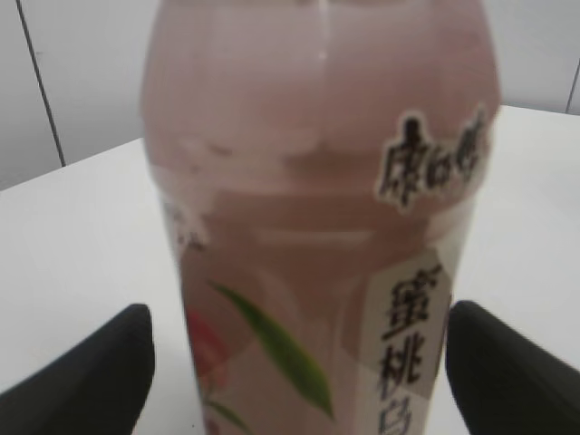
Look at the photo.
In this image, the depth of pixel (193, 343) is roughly 9.3 centimetres.
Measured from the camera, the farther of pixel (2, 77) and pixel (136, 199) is pixel (2, 77).
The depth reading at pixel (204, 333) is 8.7 centimetres.
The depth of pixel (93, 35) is 51.1 centimetres.
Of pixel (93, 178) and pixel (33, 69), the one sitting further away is pixel (33, 69).
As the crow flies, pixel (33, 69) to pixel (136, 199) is 22.3 centimetres.
